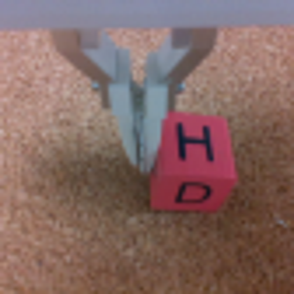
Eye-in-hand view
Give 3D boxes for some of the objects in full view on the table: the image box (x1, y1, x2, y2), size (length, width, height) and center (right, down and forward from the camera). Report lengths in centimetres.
red letter block: [150, 112, 238, 214]; [3.7, 3.5, 3.8]; [2.1, 1.0, 18.3] cm

